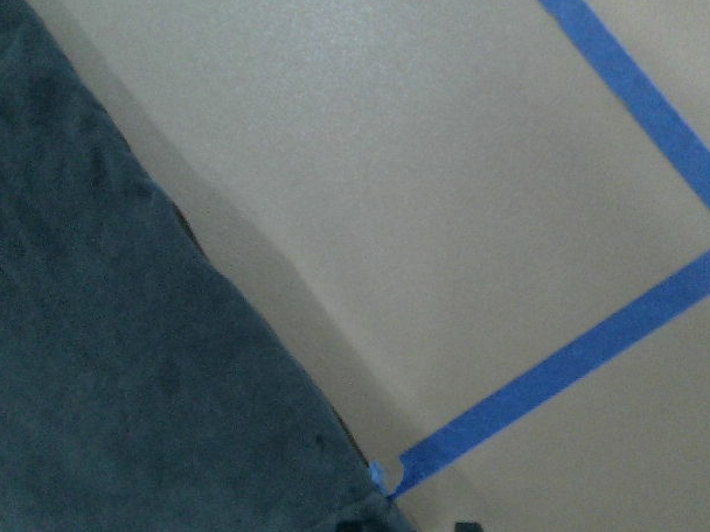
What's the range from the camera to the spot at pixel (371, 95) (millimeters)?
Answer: 175 mm
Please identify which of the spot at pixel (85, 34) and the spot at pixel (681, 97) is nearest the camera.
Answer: The spot at pixel (681, 97)
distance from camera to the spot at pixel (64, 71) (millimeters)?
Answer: 193 mm
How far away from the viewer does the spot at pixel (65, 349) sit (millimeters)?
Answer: 188 mm
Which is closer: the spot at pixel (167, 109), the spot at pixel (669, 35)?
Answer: The spot at pixel (669, 35)
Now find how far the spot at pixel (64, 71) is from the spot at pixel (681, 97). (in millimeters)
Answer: 204 mm
